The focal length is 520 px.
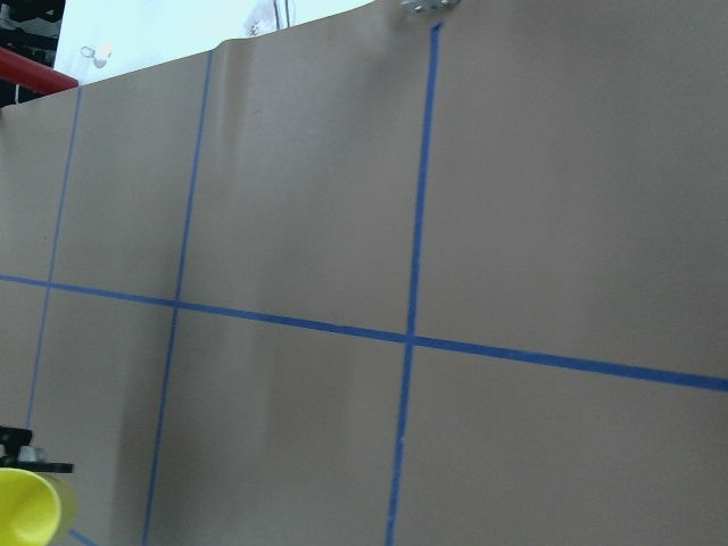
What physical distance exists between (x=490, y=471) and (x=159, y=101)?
0.739 metres

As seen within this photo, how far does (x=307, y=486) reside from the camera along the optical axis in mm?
588

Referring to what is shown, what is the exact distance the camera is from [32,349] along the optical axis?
0.966m

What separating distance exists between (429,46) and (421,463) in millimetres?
445

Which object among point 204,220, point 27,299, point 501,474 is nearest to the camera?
point 501,474

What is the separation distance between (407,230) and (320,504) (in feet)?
1.033

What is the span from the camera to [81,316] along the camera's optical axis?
890mm

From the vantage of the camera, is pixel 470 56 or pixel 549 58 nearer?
pixel 549 58

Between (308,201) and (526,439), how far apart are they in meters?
0.365

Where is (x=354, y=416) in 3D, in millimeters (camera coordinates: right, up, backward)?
(-11, -158, -568)

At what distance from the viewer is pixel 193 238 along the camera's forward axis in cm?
75.6

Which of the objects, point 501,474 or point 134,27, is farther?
point 134,27

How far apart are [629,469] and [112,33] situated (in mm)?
1284

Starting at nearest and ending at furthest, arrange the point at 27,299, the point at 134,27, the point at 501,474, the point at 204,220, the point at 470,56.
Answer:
1. the point at 501,474
2. the point at 470,56
3. the point at 204,220
4. the point at 27,299
5. the point at 134,27

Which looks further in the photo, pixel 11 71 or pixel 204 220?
pixel 11 71

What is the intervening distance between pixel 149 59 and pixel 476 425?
981mm

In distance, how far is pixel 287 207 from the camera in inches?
26.21

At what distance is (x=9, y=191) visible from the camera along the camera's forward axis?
110.6 centimetres

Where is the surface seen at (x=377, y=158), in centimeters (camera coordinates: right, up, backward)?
(1.5, 12.9, -60.0)

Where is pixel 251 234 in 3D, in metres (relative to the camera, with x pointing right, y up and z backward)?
(-0.148, 0.048, -0.693)

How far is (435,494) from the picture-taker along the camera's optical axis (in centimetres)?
50.6

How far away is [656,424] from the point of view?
41.5cm

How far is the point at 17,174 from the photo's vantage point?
1.097 meters
